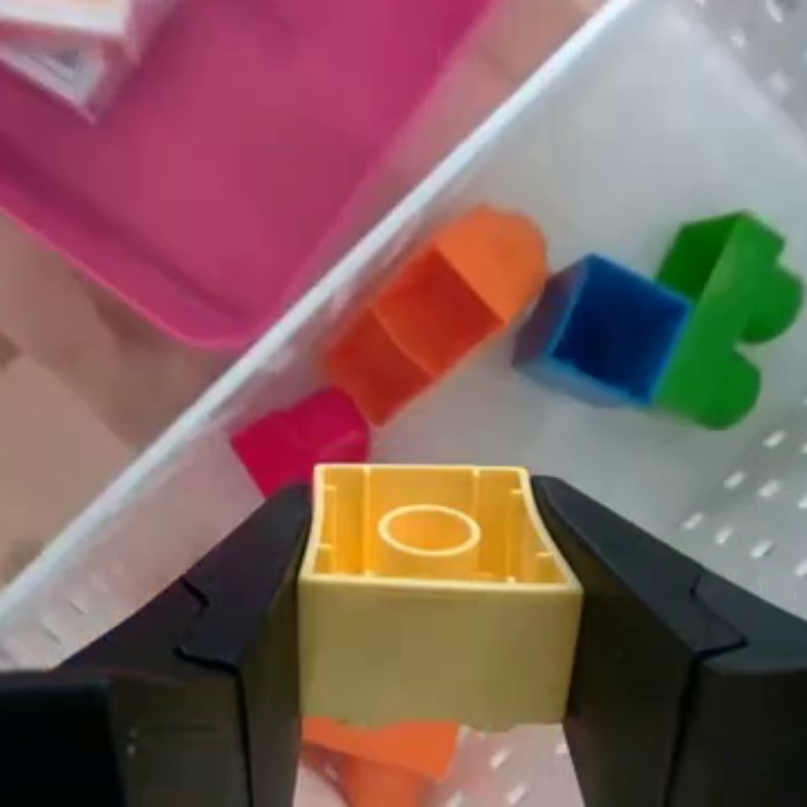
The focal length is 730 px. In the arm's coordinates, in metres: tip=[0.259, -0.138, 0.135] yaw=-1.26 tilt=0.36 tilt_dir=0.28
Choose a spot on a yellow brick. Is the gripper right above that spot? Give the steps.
Yellow brick: pixel (438, 559)
Where the gripper would land: (432, 527)
Error right in the picture: about -0.001 m
Error up in the picture: about -0.001 m
Picture right, in the arm's axes = (cos(yaw), sin(yaw)) = (cos(-1.26), sin(-1.26)) = (0.306, -0.952)
Picture up, in the arm's axes = (-sin(yaw), cos(yaw)) = (0.952, 0.306)
Move = error right * picture right + error up * picture up = -0.001 * (0.306, -0.952) + (-0.001) * (0.952, 0.306) = (-0.001, 0.001) m
Target = tip + move = (0.259, -0.138) + (-0.001, 0.001) = (0.258, -0.137) m
Distance to move = sqrt((-0.001)^2 + 0.001^2) = 0.001 m
Lined up (within 0.02 m)? 0.001 < 0.02, so yes
